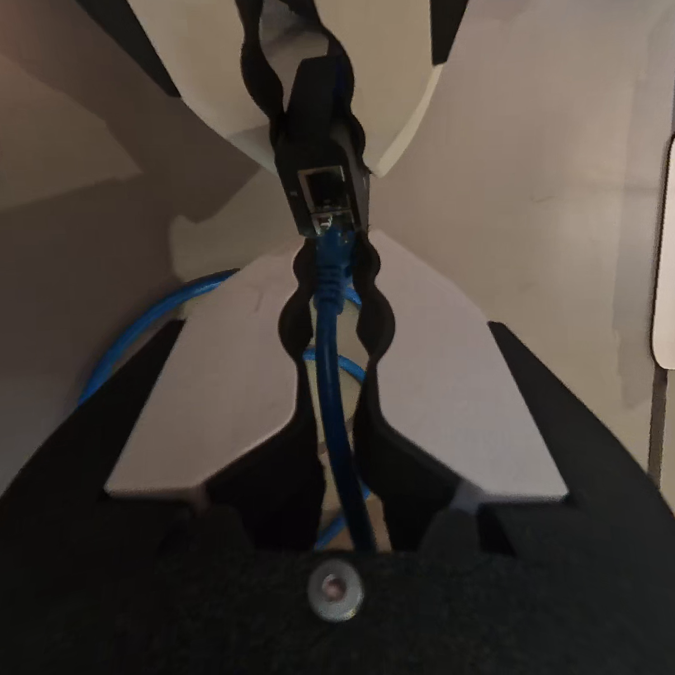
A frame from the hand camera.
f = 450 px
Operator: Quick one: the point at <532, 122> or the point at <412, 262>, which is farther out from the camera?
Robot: It's the point at <532, 122>.
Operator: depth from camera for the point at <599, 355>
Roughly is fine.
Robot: It's 382 mm away.
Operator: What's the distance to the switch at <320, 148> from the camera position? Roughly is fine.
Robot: 120 mm or so.
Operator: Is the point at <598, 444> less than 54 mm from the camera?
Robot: No
